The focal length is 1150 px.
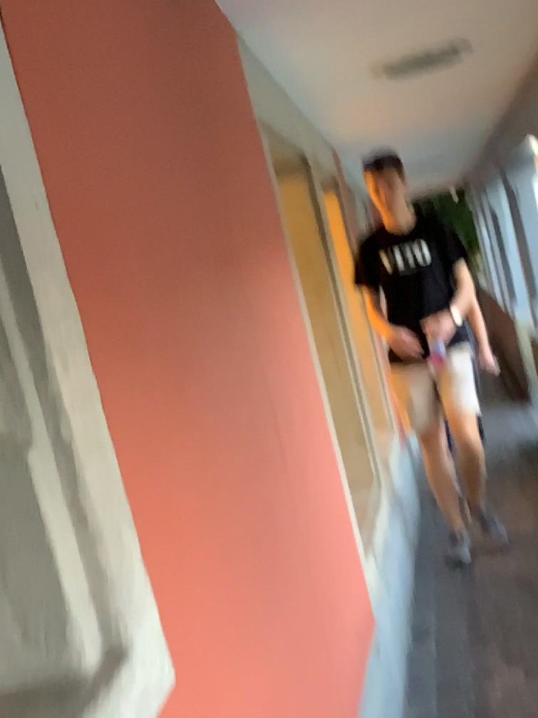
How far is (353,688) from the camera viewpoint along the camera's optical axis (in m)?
2.88

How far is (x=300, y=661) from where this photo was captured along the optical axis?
2289mm

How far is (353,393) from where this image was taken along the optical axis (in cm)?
468

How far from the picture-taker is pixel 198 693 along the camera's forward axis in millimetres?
1556

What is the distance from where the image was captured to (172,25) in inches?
89.7

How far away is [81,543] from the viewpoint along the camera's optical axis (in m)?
1.32

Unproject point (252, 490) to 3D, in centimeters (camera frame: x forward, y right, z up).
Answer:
(219, -3, -25)

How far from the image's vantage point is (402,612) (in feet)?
13.3

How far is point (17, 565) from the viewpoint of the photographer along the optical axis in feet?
4.24

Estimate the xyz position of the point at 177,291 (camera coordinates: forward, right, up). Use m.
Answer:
(1.91, -0.15, 0.11)

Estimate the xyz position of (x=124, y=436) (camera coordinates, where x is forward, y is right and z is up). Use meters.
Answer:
(1.52, -0.19, -0.10)

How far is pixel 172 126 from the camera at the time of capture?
2.13 metres
